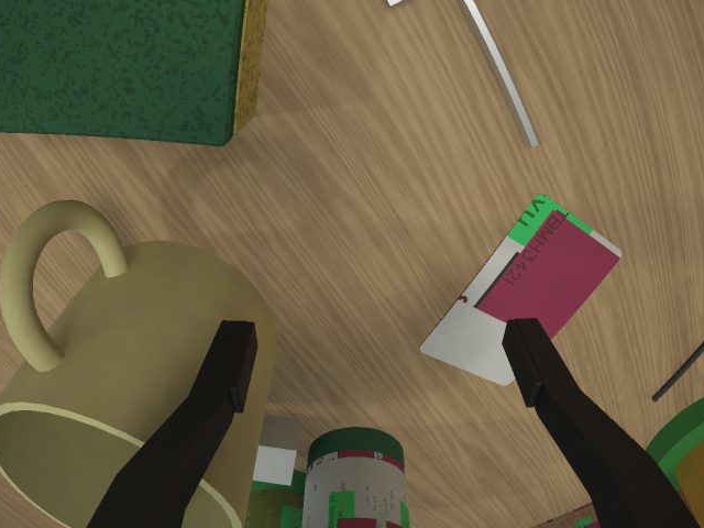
Of the surface at (x=672, y=274) and the sponge at (x=119, y=67), which has the smaller depth?

the sponge at (x=119, y=67)

Nearer to camera: the card at (x=523, y=285), or the hex key at (x=496, y=66)?

the hex key

How much is the distance from the hex key at (x=496, y=66) to the mug at (x=120, y=369)? Report lengths in inches.

~5.7in

Estimate the distance from the camera to the mug at (x=120, y=369). Report lengths in inches.

~4.3in

Estimate how far from the lens the surface at (x=342, y=179) is. Report lengths in inches.

~6.2in

I wonder if the surface at (x=381, y=447) is further away from the camera than the surface at (x=530, y=518). Reply YES or NO.

NO

How far off is the surface at (x=521, y=312) from whoever took this picture? Report lengths in inches.

~7.3in

